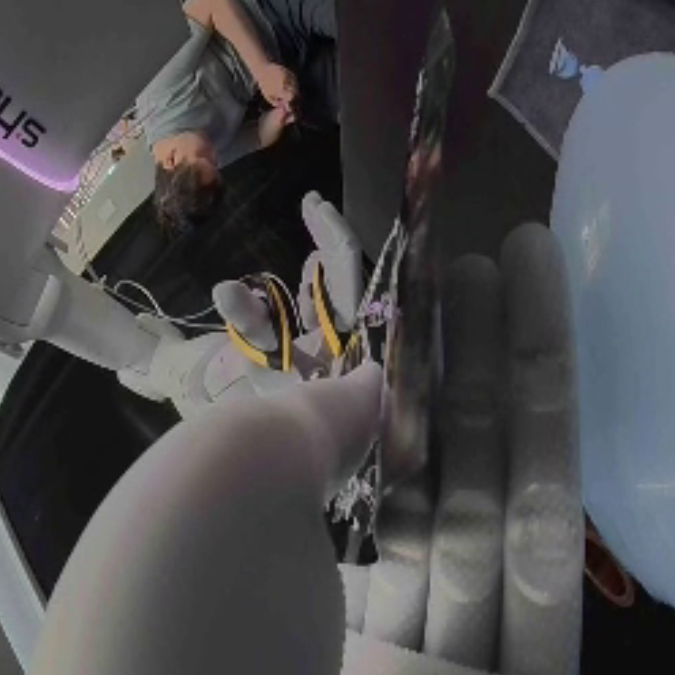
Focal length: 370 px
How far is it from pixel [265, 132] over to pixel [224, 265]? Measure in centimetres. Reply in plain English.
Going straight from pixel [265, 132] to pixel [224, 265] covers 46 centimetres.
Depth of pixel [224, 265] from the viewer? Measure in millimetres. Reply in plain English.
In camera coordinates, pixel [224, 265] has a depth of 1472 millimetres.
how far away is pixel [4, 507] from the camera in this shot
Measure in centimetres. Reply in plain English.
From the viewpoint of this photo, pixel [4, 507] is 129 centimetres away.
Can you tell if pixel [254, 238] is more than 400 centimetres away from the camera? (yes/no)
No.
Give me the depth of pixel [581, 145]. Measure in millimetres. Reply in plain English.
The camera sees pixel [581, 145] at a depth of 139 millimetres.
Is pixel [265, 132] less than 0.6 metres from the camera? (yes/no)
No.
